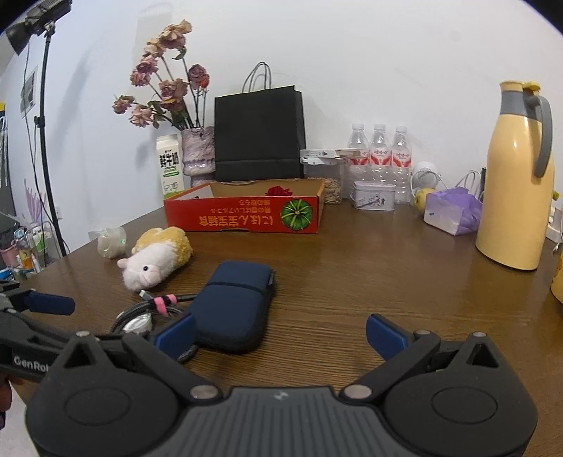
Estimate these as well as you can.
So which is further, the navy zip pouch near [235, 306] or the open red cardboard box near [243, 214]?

the open red cardboard box

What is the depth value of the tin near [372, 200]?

61.9 cm

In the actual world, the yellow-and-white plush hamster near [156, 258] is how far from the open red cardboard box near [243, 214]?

21.5 cm

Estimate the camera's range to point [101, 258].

43.2 cm

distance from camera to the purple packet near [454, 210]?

43.9 cm

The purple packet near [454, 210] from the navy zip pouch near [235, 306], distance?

45.8 cm

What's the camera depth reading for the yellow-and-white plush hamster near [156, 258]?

31.3 cm

